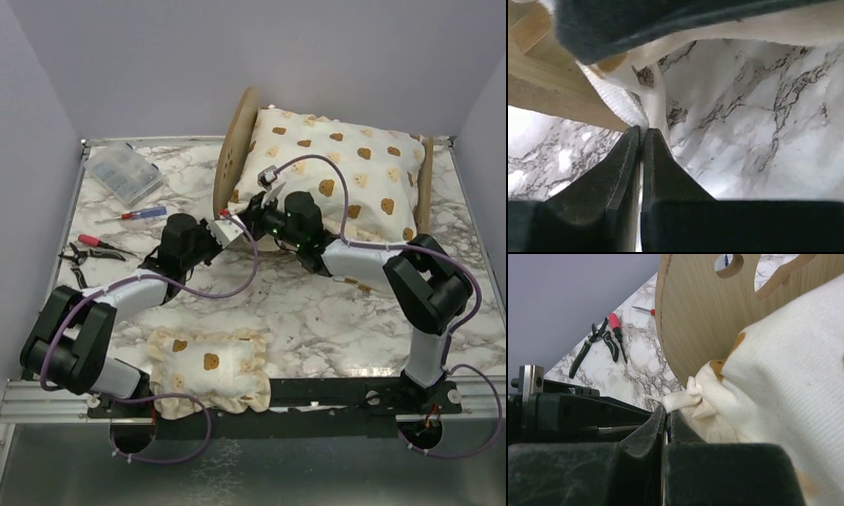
| sensor-to-spot at pixel (773, 162) distance | 22 cm |
| range to the spot at pixel (667, 11) | 8 cm |
| true distance the spot at pixel (801, 147) to the spot at pixel (667, 11) | 15 cm |
| the spot at pixel (625, 161) distance from the spot at pixel (832, 162) | 14 cm |
